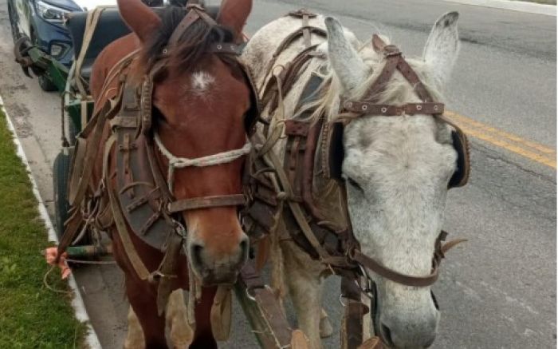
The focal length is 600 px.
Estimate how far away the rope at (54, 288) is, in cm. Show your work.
Edges: (51, 266), (68, 294)
Real span ≈ 21.9 cm
Span in pixels = √((68 - 51)² + (294 - 266)²) = 33 px
Distance = focal length · real span / span in pixels = 600 · 21.9 / 33 = 398.2 cm
